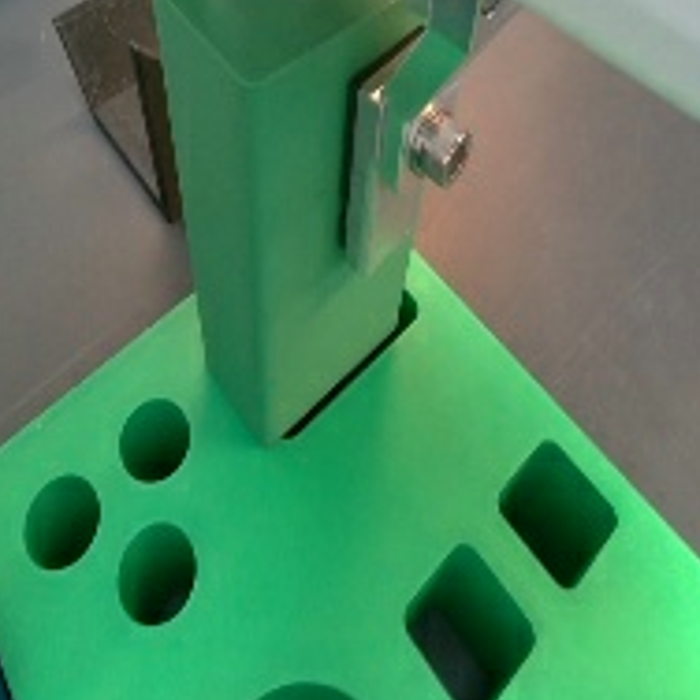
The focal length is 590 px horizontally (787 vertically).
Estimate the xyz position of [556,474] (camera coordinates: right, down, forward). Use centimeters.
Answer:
(6.5, 3.0, 19.3)

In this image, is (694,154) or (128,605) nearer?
(128,605)

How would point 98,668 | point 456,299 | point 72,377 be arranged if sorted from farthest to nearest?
1. point 72,377
2. point 456,299
3. point 98,668

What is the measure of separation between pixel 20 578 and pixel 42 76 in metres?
0.255

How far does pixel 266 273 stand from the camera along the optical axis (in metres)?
0.137

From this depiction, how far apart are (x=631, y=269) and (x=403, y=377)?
15.2 centimetres

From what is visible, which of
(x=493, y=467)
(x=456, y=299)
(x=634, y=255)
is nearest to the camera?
(x=493, y=467)

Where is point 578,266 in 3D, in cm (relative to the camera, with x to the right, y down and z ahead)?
(10.8, -3.0, 28.5)

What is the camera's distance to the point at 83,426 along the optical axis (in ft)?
0.584

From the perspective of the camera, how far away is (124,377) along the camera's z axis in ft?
0.611

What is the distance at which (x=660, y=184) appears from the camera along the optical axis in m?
0.313

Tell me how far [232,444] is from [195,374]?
0.024 meters

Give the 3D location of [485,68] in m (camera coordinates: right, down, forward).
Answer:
(0.079, -0.124, 0.345)

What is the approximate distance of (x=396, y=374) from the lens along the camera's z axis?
19.4 cm

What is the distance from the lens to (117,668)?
15.0 cm

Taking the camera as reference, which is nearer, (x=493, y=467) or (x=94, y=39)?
(x=493, y=467)

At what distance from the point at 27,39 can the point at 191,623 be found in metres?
0.313

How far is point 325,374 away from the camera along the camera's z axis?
18.1 centimetres

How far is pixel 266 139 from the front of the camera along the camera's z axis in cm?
11.4

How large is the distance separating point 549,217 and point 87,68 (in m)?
0.250

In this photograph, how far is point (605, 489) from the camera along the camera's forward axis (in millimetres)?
182

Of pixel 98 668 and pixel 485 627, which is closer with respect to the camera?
pixel 98 668
